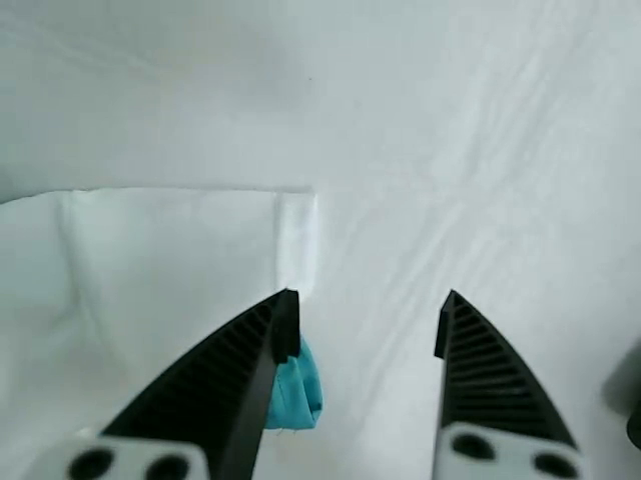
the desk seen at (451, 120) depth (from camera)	19.1 centimeters.
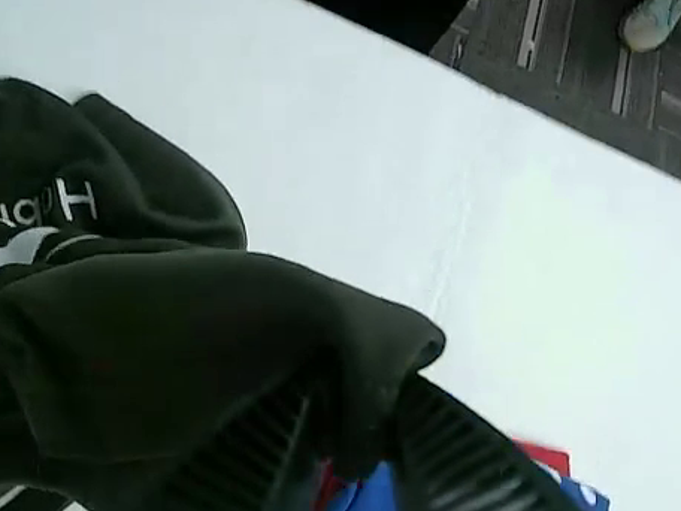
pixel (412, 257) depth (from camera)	38.3 centimeters.
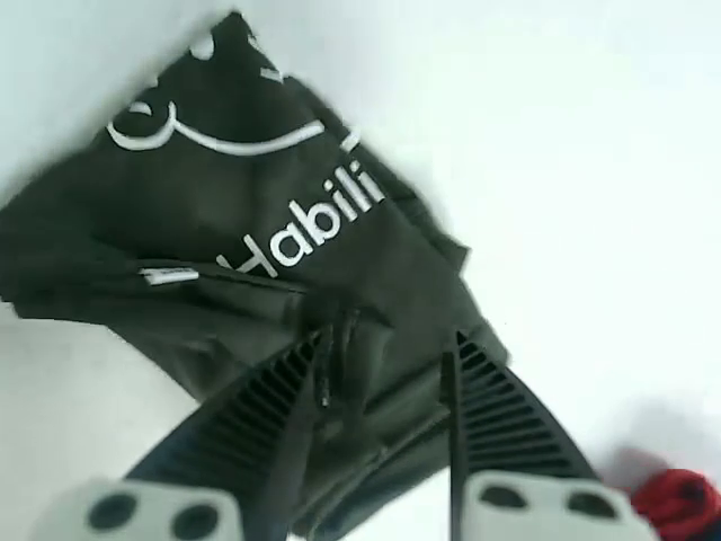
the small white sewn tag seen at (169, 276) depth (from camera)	18.5 centimeters.
